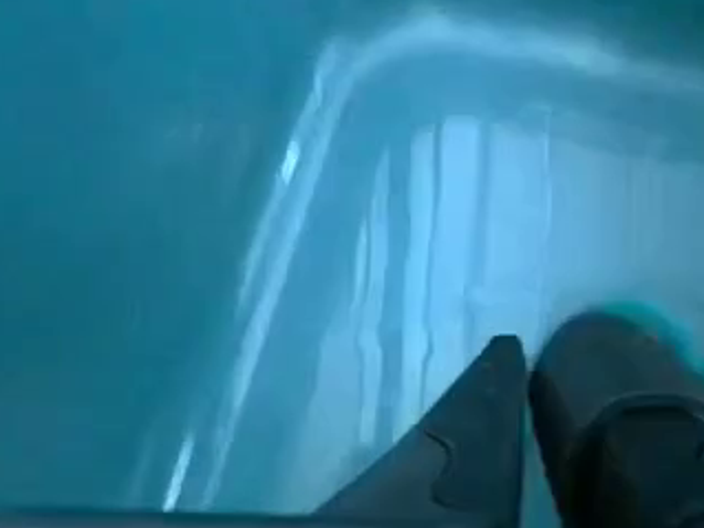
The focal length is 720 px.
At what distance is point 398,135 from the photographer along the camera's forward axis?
0.14 meters

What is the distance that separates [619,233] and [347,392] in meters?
0.06

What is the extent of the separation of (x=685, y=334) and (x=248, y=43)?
9.5cm

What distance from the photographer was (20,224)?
0.10 m

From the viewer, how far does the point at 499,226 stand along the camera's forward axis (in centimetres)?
13.6

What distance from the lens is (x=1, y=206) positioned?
10.0cm

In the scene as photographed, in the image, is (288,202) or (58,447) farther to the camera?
(288,202)

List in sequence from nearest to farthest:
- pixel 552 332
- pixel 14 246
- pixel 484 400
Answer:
pixel 484 400
pixel 14 246
pixel 552 332

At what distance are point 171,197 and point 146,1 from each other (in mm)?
32

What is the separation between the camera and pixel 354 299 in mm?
142

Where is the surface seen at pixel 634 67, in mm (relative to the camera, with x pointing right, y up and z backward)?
(55, 38, -133)

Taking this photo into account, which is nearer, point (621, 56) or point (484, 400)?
point (484, 400)

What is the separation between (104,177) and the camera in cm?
11.3

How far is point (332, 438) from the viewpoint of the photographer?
0.14 m

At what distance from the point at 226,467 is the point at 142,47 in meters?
0.08

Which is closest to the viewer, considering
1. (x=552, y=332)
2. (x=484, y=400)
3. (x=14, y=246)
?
(x=484, y=400)

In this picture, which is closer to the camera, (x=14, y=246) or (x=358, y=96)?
(x=14, y=246)

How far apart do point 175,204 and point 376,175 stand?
40 mm

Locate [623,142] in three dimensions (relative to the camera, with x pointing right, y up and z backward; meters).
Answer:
(0.053, 0.024, -0.132)

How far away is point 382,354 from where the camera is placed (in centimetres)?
13.8

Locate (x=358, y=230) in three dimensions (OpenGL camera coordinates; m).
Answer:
(0.002, 0.007, -0.144)

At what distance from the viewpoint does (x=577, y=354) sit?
0.313 ft

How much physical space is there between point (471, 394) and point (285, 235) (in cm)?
7.3
